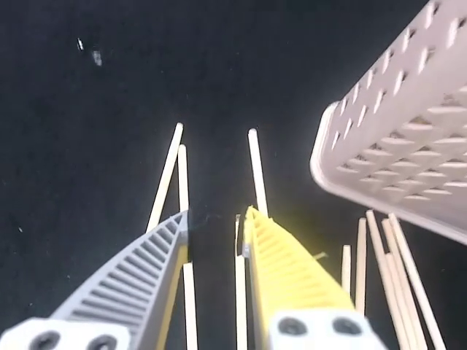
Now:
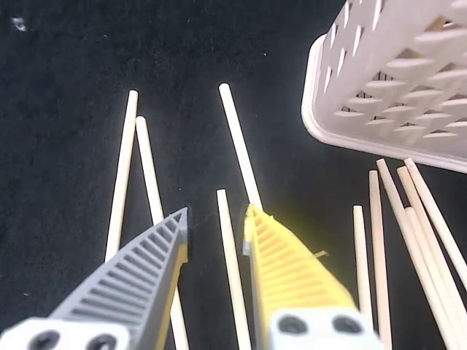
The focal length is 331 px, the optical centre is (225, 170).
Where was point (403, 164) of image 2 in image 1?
[387, 217]
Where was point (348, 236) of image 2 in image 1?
[336, 269]
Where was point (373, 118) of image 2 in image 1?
[366, 176]
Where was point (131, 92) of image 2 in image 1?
[178, 124]
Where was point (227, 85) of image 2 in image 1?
[255, 130]
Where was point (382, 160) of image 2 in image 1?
[371, 212]
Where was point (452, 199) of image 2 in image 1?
[424, 252]
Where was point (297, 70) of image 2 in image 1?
[311, 128]
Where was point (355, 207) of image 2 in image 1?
[345, 247]
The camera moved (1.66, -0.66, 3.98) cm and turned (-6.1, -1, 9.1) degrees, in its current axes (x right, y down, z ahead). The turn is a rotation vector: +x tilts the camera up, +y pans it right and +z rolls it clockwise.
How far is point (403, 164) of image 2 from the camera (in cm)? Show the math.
Match in image 1: (387, 217)
Lens distortion: small
Corrected for the turn = (387, 217) rotated by (6.1, 1, -9.1) degrees = (396, 155)
Shift in y = 155 - 164 = -9 px, too small to triangulate
Estimated depth ~ 18.4 cm
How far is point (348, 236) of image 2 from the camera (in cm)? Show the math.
Match in image 1: (336, 269)
Lens distortion: small
Corrected for the turn = (336, 269) rotated by (6.1, 1, -9.1) degrees = (351, 214)
Shift in y = 214 - 236 = -22 px
Pixels from centre = 214 - 170 = 44 px
Depth = (focal length * move down - pixels from centre * move ahead) / shift = (331 * (-0.66) - 44 * 3.98) / (-22) = (-218.46 - 175.12) / (-22) = -393.58 / (-22) = 17.9 cm
